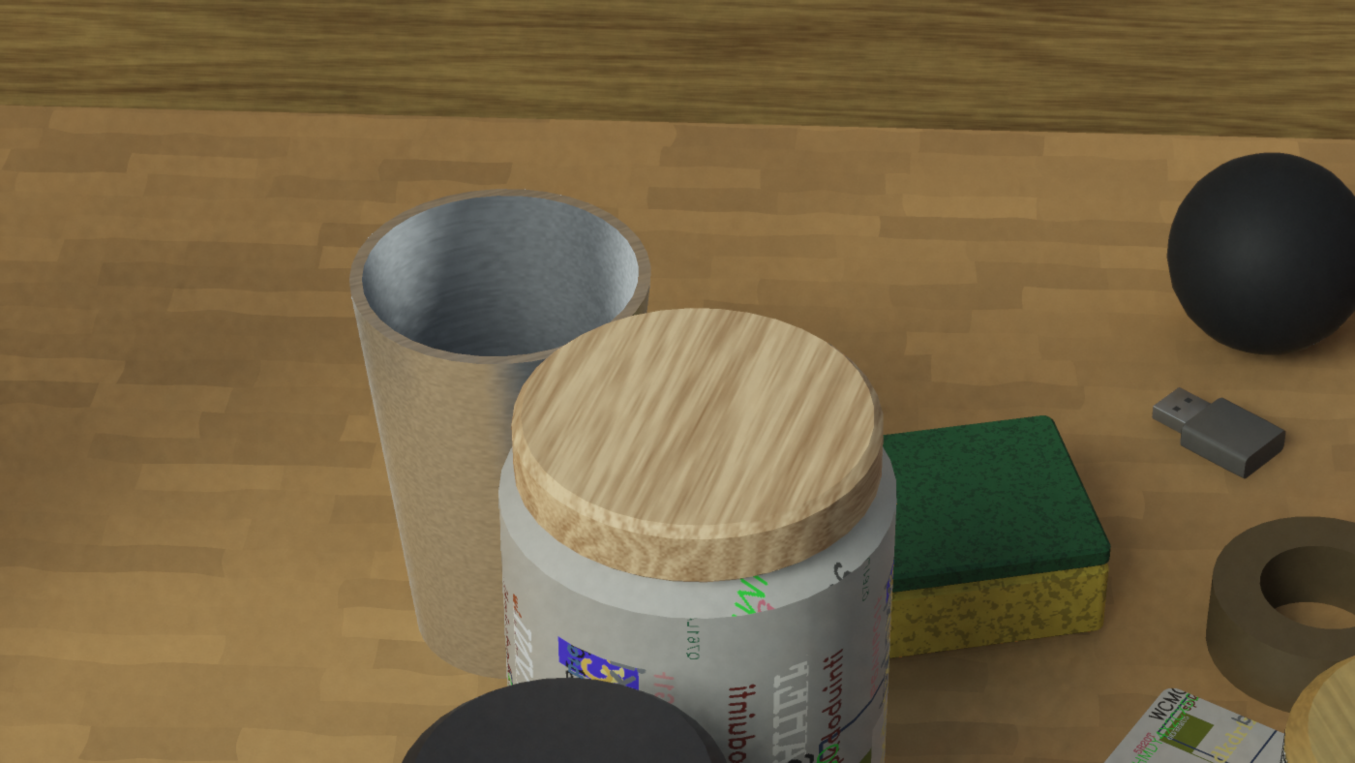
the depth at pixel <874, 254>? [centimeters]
100.1 centimeters
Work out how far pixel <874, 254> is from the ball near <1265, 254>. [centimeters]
12.8 centimeters
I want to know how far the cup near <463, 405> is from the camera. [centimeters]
79.0 centimeters
